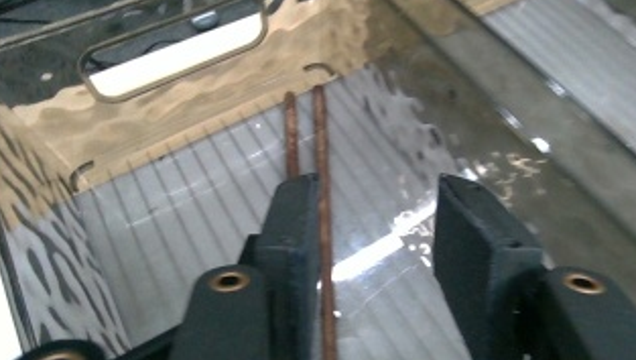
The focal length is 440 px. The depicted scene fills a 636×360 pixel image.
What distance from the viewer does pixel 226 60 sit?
21.8 cm

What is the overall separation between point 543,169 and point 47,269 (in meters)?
0.161

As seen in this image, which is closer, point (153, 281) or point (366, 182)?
point (153, 281)

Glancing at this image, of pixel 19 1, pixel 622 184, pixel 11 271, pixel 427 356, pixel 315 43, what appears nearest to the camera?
pixel 11 271

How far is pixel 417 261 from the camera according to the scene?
196mm

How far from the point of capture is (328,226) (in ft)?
0.668

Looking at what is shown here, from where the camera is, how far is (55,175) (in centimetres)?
20.7

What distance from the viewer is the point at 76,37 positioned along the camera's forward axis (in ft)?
0.573

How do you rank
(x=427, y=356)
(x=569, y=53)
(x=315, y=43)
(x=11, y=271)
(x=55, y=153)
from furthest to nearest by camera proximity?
(x=569, y=53)
(x=315, y=43)
(x=55, y=153)
(x=427, y=356)
(x=11, y=271)

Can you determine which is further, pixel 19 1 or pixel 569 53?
pixel 19 1

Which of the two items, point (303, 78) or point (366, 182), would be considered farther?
point (303, 78)

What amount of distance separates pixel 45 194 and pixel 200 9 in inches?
3.87

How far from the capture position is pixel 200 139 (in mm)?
231

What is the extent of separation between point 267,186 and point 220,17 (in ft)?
0.261

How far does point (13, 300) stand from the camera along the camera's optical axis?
114mm

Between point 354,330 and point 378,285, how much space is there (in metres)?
0.022

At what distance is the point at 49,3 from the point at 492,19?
1398mm

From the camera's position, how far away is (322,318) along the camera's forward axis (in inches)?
7.27

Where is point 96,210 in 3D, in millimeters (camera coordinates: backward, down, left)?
(-212, 14, 104)

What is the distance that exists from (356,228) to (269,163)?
5.5 cm

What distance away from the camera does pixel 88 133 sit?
0.210 meters

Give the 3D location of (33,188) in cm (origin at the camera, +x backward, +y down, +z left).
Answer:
(-17.0, 0.3, 10.6)

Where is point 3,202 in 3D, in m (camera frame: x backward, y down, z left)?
(-0.137, 0.007, 0.095)
